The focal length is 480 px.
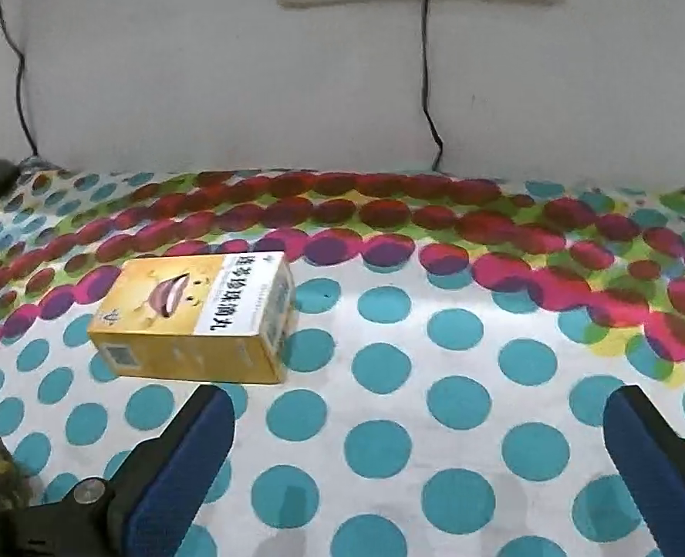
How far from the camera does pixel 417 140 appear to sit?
0.973 ft

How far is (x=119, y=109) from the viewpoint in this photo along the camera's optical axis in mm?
348

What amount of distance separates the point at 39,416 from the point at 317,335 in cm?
14.7

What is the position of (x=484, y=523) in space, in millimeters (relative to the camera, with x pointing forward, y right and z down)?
(135, 43, 80)

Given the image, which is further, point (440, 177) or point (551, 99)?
point (440, 177)

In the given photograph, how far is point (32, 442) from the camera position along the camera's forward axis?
0.18 meters

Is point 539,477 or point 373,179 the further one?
point 373,179

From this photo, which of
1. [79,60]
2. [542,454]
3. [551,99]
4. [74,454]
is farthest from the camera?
[79,60]

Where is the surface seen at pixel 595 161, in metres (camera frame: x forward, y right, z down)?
(0.267, 0.160, -0.075)

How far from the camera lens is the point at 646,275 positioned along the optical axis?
0.20 metres

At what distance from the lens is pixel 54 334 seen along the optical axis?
23.5 cm

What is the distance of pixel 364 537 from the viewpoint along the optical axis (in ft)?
0.46

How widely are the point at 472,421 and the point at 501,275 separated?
0.273 ft

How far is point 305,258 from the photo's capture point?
25.4 centimetres

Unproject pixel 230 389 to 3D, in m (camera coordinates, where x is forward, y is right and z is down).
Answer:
(0.194, -0.048, 0.047)

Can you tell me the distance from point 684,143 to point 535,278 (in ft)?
0.50

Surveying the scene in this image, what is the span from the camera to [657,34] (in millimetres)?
201

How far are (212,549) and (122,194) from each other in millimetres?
292

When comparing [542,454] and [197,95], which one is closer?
[542,454]

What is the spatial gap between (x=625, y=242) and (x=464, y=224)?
0.09 m

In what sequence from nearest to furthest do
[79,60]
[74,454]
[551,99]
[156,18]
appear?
[74,454] → [551,99] → [156,18] → [79,60]

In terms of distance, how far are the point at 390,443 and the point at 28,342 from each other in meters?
0.22

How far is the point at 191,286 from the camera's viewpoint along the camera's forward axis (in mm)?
201
